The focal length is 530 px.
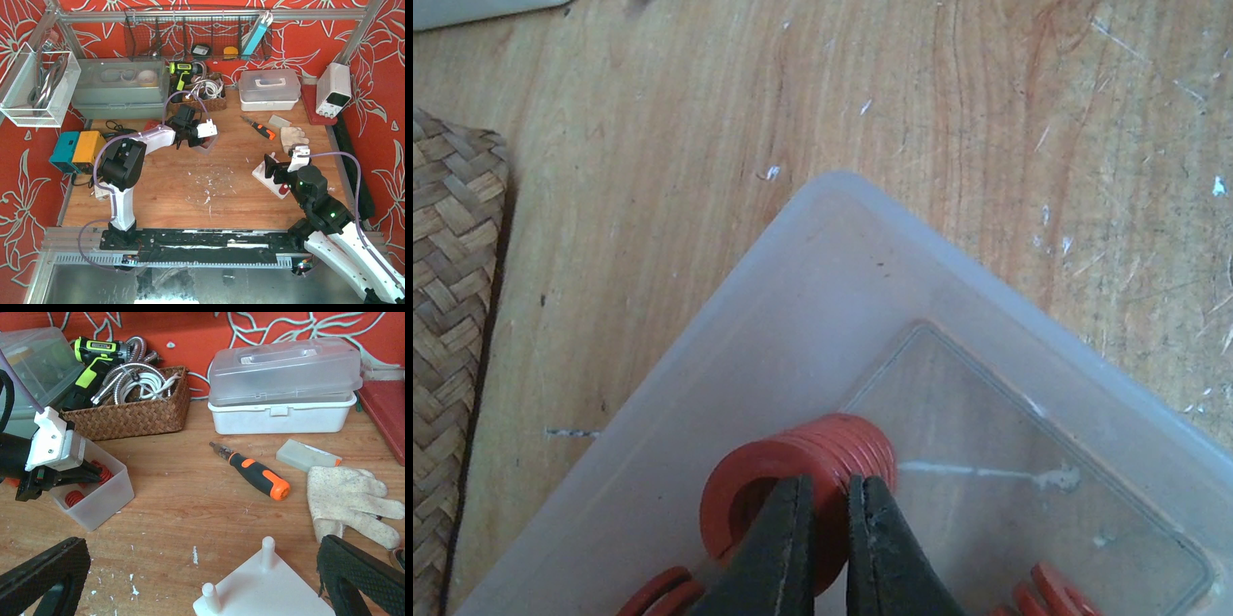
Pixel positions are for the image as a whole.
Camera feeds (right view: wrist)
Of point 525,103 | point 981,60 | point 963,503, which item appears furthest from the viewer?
point 525,103

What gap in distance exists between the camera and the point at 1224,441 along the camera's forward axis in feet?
0.383

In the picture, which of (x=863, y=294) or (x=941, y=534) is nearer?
(x=863, y=294)

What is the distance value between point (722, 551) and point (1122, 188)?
0.130m

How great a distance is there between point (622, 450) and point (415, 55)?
0.308m

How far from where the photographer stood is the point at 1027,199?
14.5 cm

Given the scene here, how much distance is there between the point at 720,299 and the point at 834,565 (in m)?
0.049

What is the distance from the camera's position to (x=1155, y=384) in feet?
0.407

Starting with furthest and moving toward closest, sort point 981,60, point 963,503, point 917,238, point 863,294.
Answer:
point 981,60, point 963,503, point 863,294, point 917,238

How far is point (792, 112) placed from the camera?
0.182m

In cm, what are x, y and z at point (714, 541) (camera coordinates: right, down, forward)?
(-2.0, 4.3, 9.6)

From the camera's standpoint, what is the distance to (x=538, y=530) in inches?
3.70

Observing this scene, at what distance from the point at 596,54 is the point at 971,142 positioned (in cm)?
17.1

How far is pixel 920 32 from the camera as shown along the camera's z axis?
16.9cm

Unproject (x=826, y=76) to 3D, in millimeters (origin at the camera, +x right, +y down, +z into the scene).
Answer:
(1, -79, 180)

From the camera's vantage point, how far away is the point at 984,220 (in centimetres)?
14.9

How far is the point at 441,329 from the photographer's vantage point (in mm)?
186

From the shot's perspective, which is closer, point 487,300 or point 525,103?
point 487,300

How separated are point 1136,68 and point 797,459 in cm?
13.7

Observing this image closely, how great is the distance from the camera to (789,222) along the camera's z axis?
8.6 cm

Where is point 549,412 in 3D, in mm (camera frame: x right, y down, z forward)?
(-102, 39, 196)

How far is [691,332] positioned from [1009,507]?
92 millimetres

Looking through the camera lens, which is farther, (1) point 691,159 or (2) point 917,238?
(1) point 691,159
